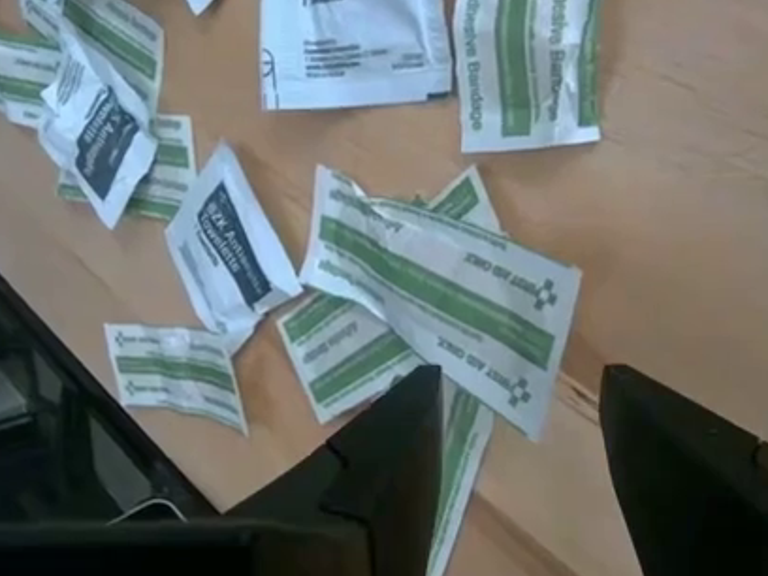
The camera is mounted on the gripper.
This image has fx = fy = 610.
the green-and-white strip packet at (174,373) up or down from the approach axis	down
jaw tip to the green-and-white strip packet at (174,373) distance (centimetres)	16.6
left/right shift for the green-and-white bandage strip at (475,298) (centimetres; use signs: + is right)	-0.9
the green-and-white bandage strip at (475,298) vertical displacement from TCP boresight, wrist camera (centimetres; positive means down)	-0.3
